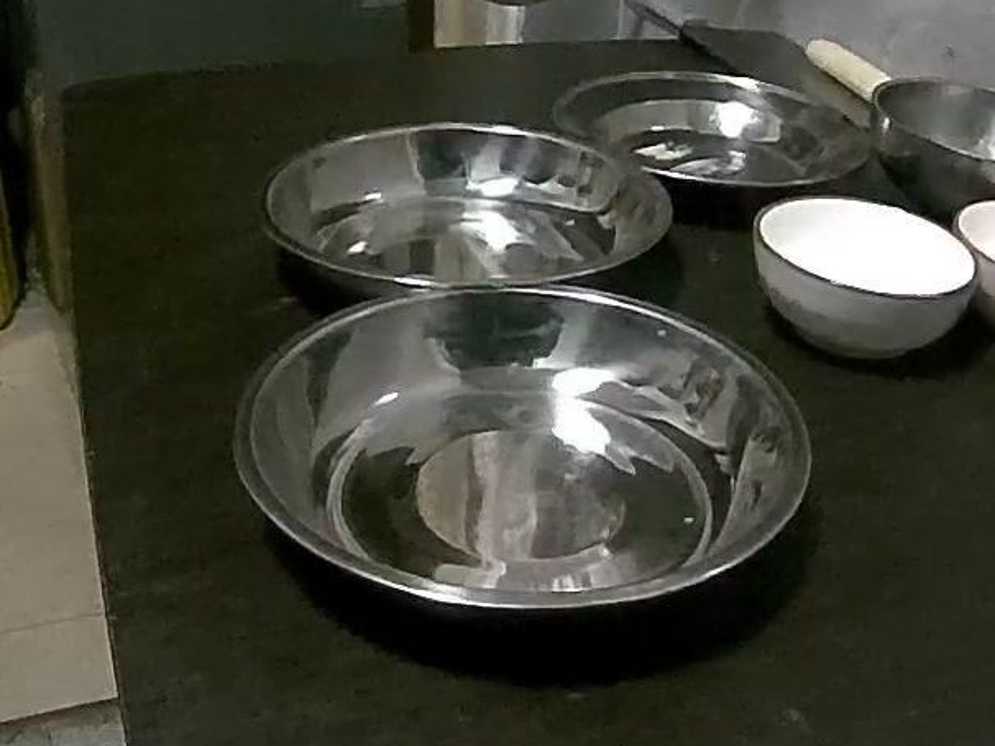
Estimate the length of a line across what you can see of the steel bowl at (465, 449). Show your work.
True span: about 16.4 cm
Edge pixels: (237, 455), (808, 446)
Span in the image = sqrt((808 - 237)^2 + (455 - 446)^2) = 571 px
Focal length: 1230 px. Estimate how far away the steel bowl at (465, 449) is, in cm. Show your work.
Distance from the camera = focal length * true span / span in the image = 1230 * 16.4 / 571 = 35.3 cm
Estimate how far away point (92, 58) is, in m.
1.258
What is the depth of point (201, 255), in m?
0.498
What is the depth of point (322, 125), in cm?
62.4
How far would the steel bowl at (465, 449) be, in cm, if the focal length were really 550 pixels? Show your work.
Distance from the camera = focal length * true span / span in the image = 550 * 16.4 / 571 = 15.8 cm
